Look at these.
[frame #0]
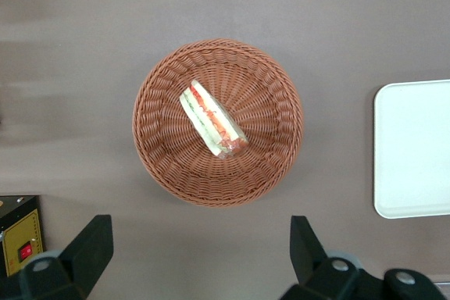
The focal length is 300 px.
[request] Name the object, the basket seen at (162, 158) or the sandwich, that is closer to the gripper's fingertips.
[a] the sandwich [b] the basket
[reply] a
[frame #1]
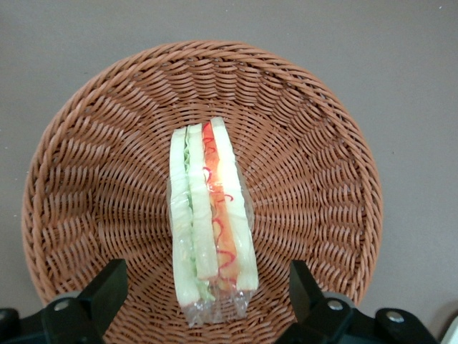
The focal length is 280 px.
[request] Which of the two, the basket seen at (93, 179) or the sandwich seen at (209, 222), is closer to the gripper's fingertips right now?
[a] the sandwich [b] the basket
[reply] a
